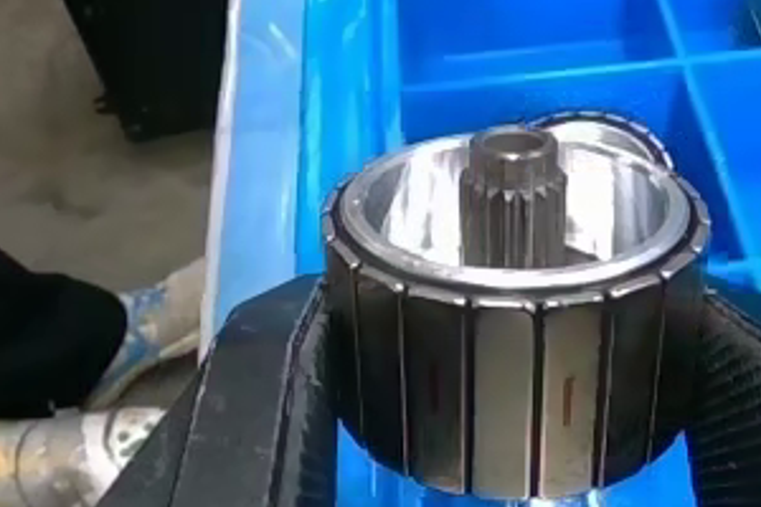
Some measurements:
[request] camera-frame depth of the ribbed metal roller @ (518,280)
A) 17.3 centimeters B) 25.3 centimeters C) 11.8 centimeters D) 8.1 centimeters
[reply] D
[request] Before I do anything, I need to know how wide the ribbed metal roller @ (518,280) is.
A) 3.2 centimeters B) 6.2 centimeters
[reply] A
